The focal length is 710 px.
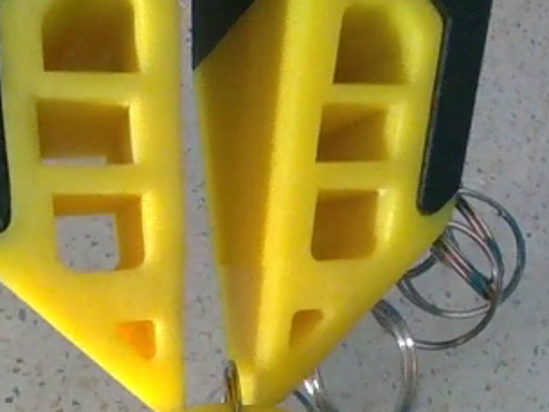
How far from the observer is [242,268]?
102 mm

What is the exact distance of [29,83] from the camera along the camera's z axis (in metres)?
0.07

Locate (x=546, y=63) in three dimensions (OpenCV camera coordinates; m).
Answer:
(0.146, -0.077, 0.384)

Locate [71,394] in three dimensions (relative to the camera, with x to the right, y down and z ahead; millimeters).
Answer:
(-69, 64, 236)

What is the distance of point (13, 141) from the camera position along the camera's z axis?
7.5cm

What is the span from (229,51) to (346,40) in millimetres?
22

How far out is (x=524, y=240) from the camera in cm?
32.4

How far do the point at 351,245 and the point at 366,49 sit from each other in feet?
0.09

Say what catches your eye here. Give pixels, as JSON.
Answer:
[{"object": "keyring", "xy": [233, 398]}]

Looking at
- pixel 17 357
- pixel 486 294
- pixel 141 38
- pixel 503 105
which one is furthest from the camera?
pixel 503 105

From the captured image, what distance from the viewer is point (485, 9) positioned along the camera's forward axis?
0.09 meters

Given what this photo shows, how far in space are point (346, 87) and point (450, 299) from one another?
227 mm

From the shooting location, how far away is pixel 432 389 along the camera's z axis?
277mm

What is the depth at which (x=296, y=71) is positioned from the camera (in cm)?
8.4

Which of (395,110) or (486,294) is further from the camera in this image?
(486,294)

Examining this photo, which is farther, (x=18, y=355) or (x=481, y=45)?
(x=18, y=355)

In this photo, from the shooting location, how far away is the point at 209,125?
0.398 ft
